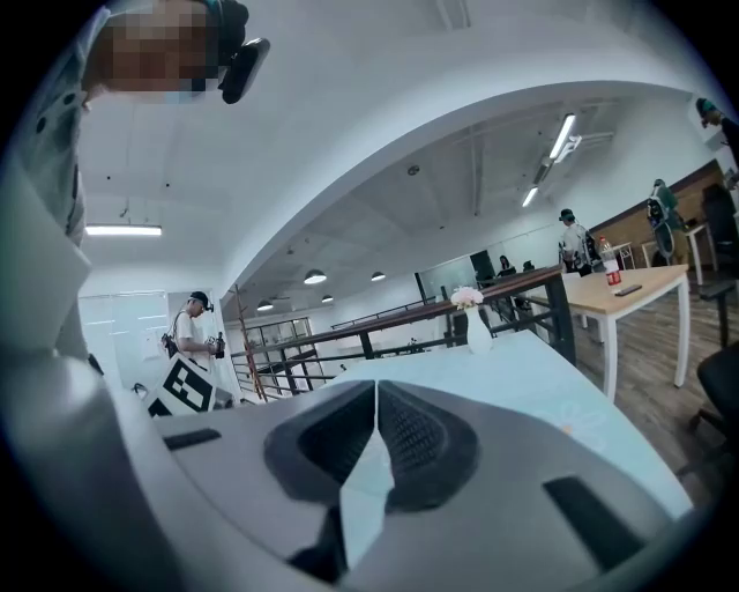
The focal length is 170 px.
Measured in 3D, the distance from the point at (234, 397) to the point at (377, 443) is 3.870 m.
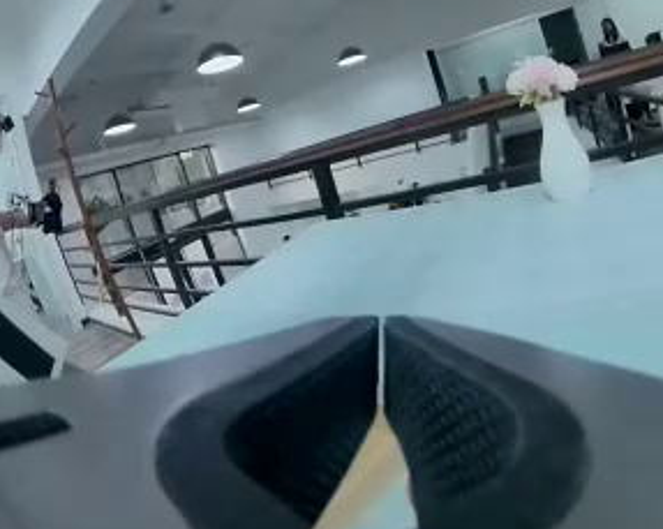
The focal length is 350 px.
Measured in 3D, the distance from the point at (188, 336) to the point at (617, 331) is 0.636 m.
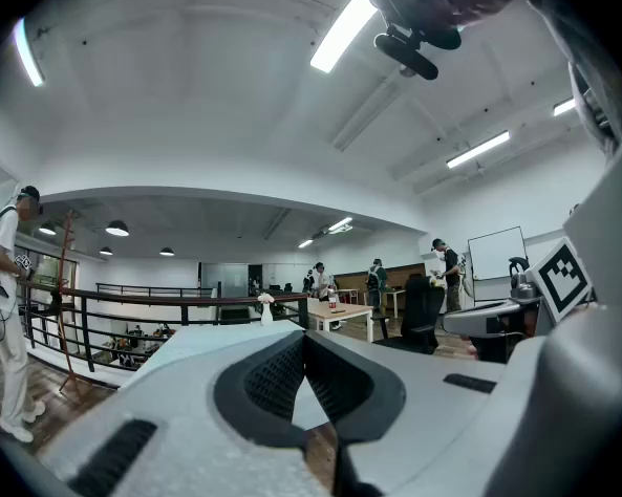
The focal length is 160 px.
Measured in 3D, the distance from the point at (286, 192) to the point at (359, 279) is 4.704 m.
